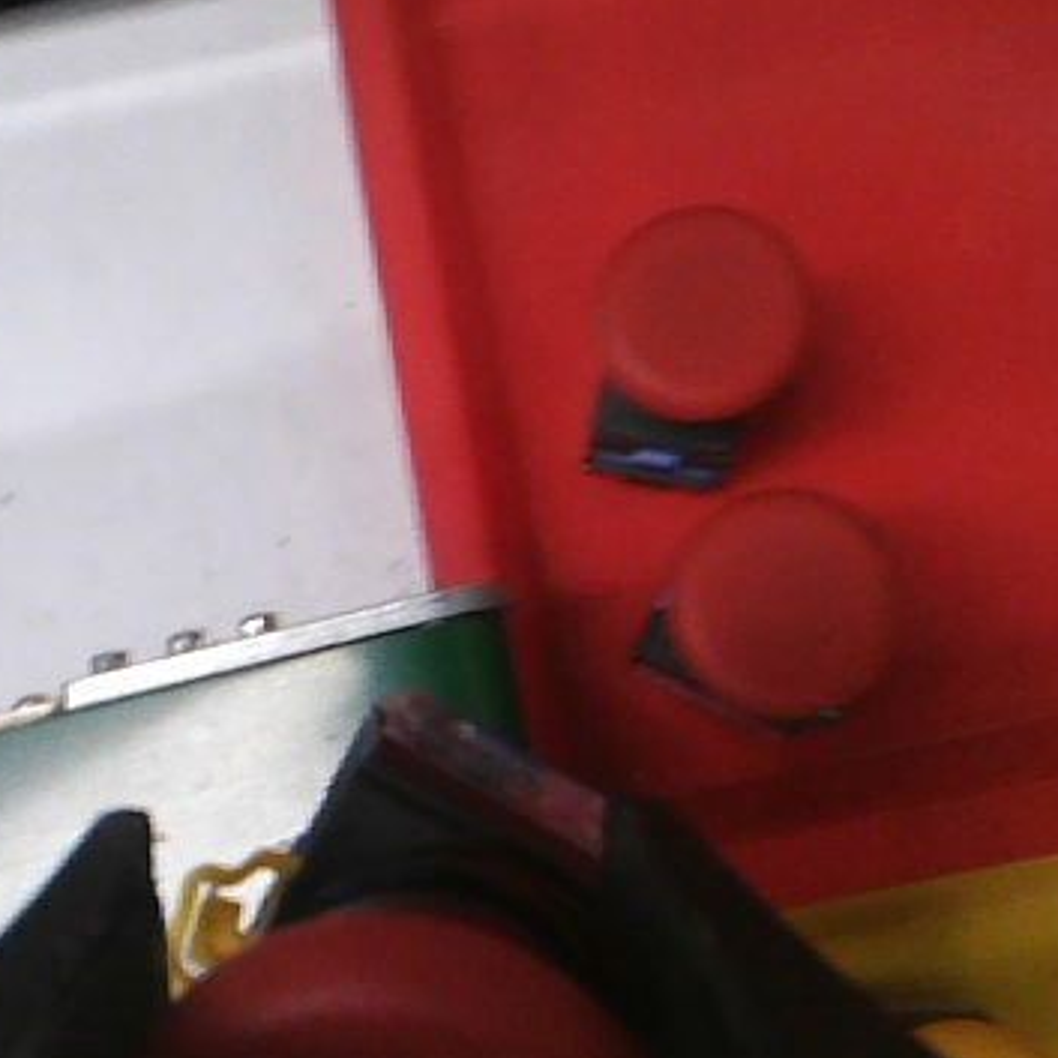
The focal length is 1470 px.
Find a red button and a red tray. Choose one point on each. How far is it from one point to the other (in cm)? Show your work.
Red button: pixel (702, 295), depth ≈ 25.6 cm
Red tray: pixel (1023, 73), depth ≈ 33.7 cm
Gap across the image ≈ 10.9 cm
Depth gap = 33.7 − 25.6 = 8.1 cm
Straight-line distance = √(gap across the image² + depth gap²) = √(10.9² + 8.1²) = 13.6 cm
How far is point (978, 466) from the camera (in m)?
0.32
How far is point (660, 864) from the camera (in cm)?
10.2
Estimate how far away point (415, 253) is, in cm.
31.3
